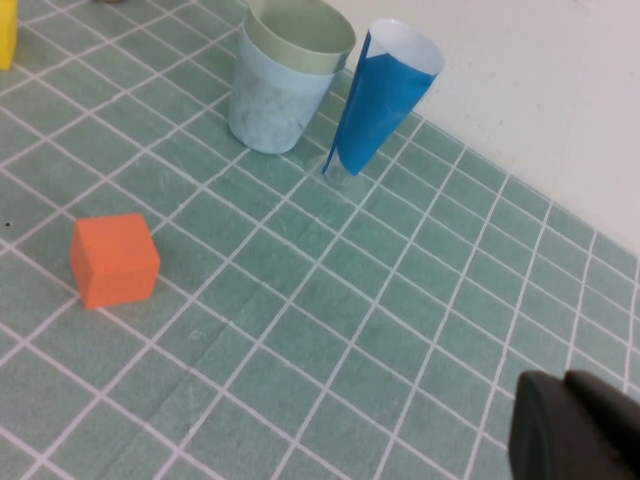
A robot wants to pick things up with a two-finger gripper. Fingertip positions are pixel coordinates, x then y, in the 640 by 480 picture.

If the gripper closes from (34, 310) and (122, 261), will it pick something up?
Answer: No

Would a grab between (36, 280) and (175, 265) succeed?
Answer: Yes

